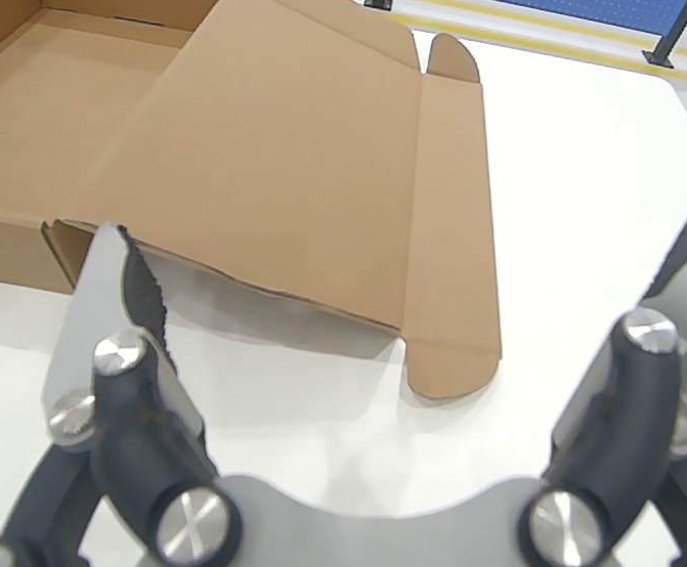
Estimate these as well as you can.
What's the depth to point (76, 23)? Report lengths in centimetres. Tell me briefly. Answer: The distance between the lens and point (76, 23) is 47.4 centimetres.
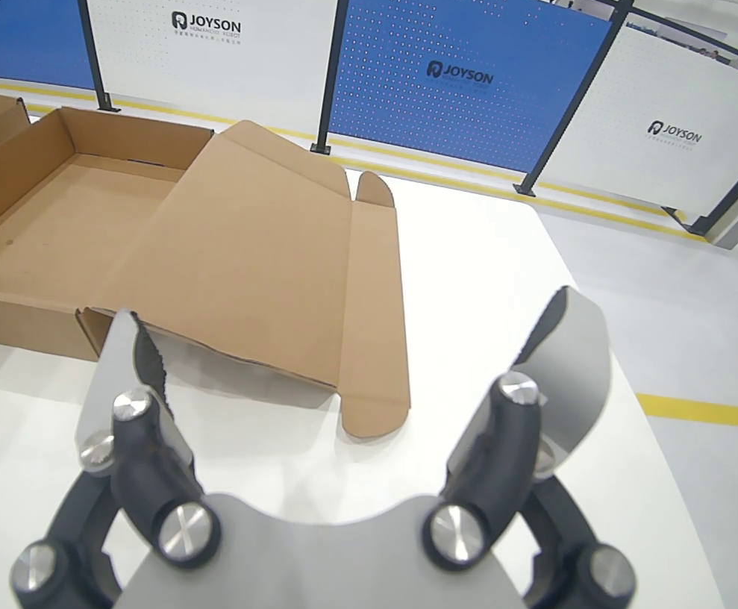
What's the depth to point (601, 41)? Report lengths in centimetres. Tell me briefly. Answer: The distance between the lens and point (601, 41) is 196.9 centimetres.
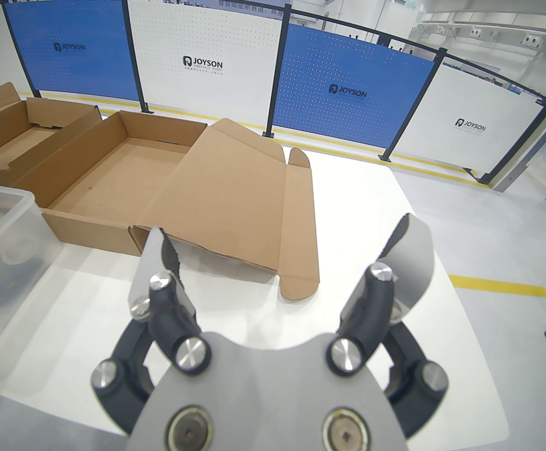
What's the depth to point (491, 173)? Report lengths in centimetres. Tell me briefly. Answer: The distance between the lens and point (491, 173) is 240.6 centimetres.
